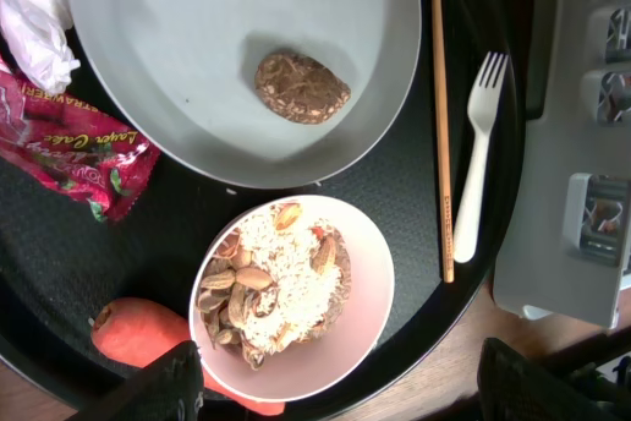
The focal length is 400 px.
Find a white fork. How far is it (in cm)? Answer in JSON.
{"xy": [484, 93], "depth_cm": 29.9}
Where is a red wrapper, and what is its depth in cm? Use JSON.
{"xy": [88, 157], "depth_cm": 18.0}
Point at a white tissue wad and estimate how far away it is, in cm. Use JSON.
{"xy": [33, 20], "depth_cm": 15.5}
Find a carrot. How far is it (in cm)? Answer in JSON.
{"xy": [140, 329], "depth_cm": 19.7}
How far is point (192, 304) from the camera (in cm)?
19.1
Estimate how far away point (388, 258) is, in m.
0.241
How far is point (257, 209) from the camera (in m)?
0.200
